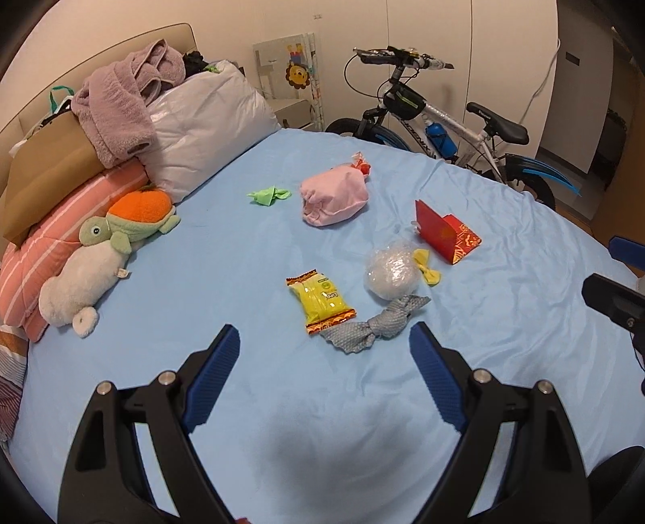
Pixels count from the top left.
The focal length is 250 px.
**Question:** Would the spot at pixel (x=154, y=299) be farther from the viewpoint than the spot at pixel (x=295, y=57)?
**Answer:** no

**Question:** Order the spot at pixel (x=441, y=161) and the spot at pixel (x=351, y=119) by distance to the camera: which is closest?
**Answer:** Between the spot at pixel (x=441, y=161) and the spot at pixel (x=351, y=119), the one that comes first in depth is the spot at pixel (x=441, y=161).

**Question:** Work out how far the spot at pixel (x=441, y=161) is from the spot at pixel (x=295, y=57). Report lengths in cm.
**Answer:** The actual distance between the spot at pixel (x=441, y=161) and the spot at pixel (x=295, y=57) is close to 108.2 centimetres.

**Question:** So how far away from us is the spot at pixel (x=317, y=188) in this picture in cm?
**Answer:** Relative to the camera, the spot at pixel (x=317, y=188) sits at a depth of 39.7 centimetres.

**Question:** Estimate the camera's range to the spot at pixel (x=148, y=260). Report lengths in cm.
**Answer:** In this image, the depth of the spot at pixel (x=148, y=260) is roughly 43.3 centimetres.

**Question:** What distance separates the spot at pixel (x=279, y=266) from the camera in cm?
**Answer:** The camera depth at the spot at pixel (x=279, y=266) is 39.5 centimetres.

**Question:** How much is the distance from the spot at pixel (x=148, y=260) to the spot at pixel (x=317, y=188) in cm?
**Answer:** The segment joining the spot at pixel (x=148, y=260) and the spot at pixel (x=317, y=188) has a length of 38.5 centimetres.

